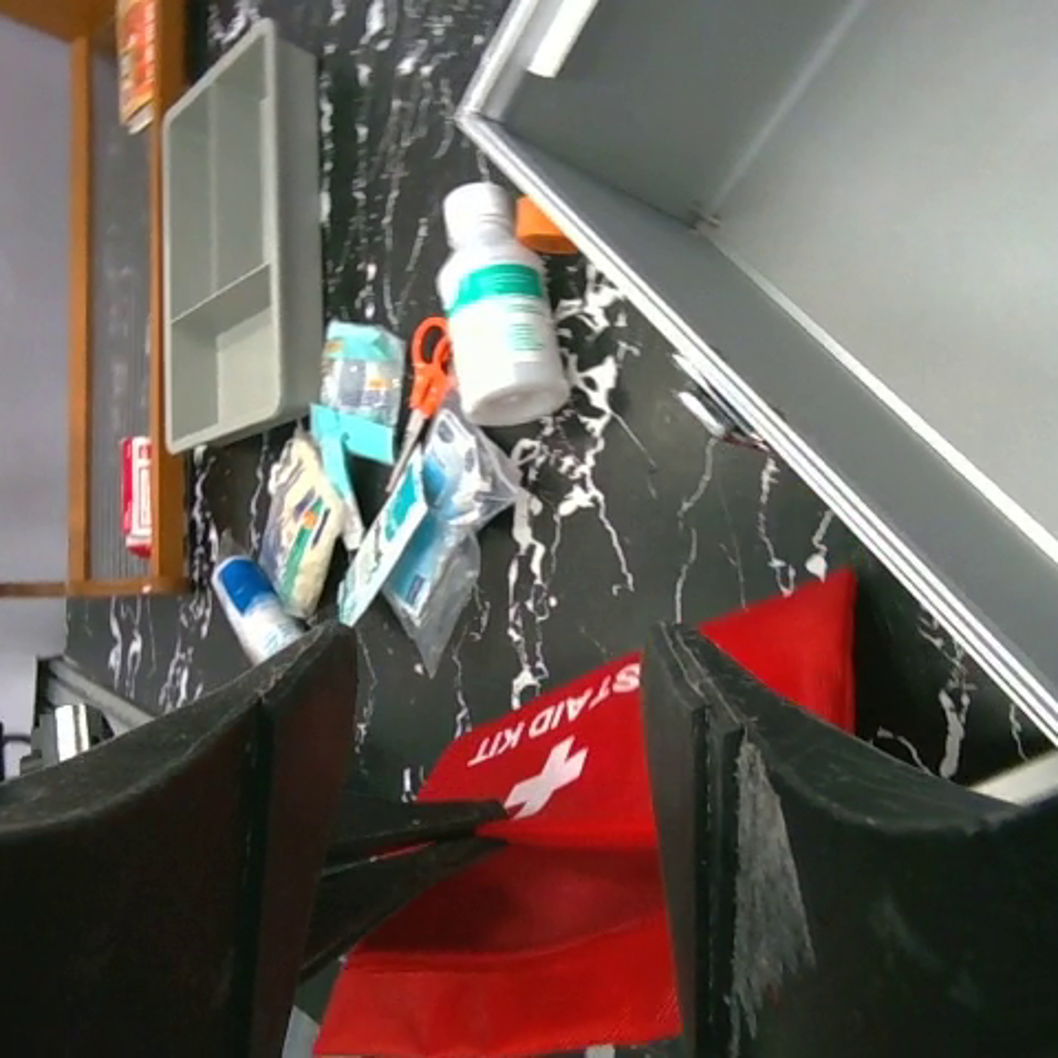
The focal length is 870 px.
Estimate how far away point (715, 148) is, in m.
0.301
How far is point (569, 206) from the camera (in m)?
0.222
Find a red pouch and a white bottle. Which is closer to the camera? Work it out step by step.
Red pouch: at (534, 953), depth ~ 24.7 cm
White bottle: at (510, 373), depth ~ 34.3 cm
Compare the depths: 24.7 < 34.3
Closer: red pouch
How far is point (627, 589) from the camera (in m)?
0.350
